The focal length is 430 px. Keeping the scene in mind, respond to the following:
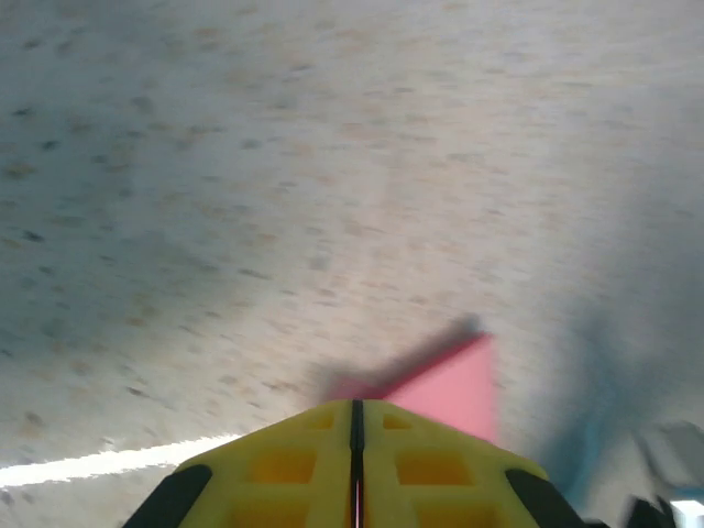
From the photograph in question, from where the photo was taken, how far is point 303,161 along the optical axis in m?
0.118

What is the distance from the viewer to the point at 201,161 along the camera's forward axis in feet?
0.340

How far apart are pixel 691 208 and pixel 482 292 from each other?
0.637 feet

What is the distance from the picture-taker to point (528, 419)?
0.693 feet

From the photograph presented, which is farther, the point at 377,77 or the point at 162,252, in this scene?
the point at 377,77

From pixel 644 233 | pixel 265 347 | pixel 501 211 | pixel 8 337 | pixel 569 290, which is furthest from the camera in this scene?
pixel 644 233

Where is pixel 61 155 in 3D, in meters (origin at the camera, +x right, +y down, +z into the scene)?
(-0.061, -0.022, 0.088)

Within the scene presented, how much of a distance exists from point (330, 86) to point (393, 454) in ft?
0.311

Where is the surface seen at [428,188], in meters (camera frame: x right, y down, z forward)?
(0.026, -0.025, 0.145)

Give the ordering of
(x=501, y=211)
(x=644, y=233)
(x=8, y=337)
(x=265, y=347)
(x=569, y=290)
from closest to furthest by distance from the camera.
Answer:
(x=8, y=337)
(x=265, y=347)
(x=501, y=211)
(x=569, y=290)
(x=644, y=233)

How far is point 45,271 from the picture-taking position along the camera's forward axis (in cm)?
9.1

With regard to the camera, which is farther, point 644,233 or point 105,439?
point 644,233

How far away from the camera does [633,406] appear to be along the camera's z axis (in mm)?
280

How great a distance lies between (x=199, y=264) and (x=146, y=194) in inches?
0.83

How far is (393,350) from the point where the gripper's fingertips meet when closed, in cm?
6.0

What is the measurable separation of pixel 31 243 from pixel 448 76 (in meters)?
0.125

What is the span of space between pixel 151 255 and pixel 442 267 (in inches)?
3.85

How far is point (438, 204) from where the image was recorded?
5.85 inches

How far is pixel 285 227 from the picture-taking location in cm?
11.9

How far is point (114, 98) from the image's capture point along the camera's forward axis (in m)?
0.091

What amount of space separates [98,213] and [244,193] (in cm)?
3.4

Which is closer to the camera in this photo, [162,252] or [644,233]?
[162,252]

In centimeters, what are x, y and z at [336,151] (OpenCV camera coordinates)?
(-0.5, -3.2, 12.3)

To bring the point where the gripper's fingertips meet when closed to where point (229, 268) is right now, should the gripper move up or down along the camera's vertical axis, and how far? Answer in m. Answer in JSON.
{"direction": "up", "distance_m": 0.033}

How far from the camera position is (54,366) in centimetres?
9.5

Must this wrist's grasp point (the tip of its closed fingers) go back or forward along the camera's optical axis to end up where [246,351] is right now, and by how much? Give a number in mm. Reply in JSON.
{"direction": "forward", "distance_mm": 27}

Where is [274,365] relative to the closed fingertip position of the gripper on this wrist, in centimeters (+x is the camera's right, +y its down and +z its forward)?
(-2.4, -0.4, 3.3)
